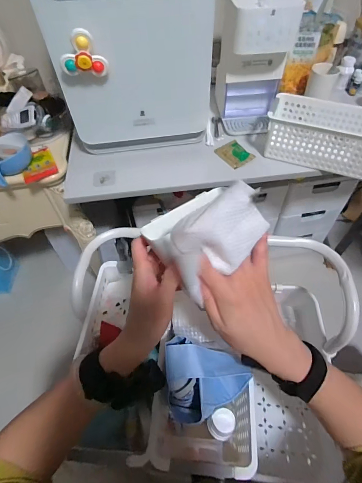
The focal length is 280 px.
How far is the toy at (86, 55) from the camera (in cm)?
55.5
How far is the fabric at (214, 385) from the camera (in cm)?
37.0
